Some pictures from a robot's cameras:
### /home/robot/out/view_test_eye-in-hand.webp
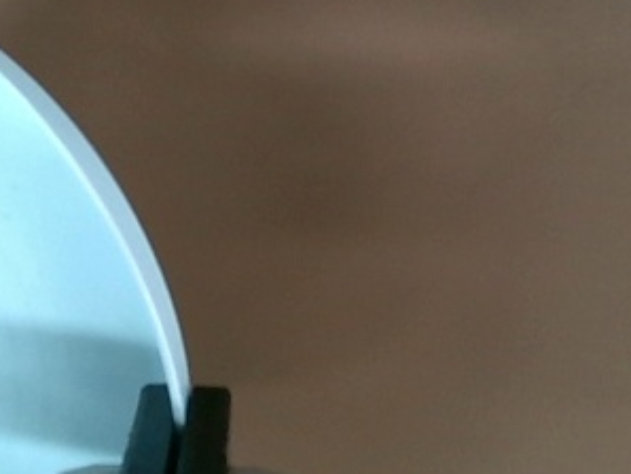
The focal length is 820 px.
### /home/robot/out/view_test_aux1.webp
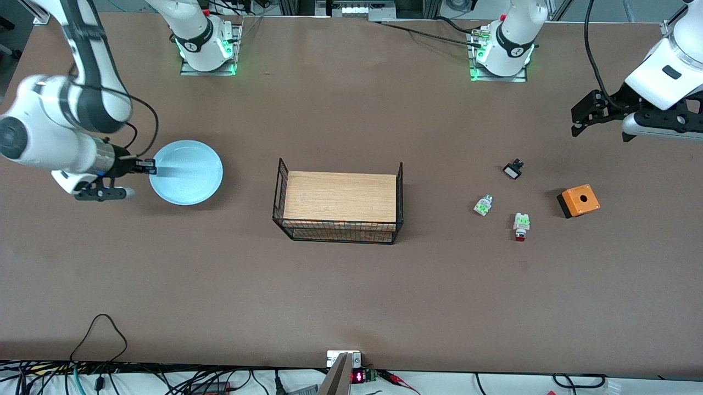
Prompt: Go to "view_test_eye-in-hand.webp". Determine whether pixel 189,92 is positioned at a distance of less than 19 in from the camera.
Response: Yep

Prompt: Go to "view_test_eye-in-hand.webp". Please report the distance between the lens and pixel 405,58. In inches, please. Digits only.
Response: 12.4

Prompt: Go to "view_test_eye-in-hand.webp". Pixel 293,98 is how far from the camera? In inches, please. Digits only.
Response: 12.8

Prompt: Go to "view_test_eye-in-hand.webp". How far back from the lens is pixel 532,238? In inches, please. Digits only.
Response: 13.7

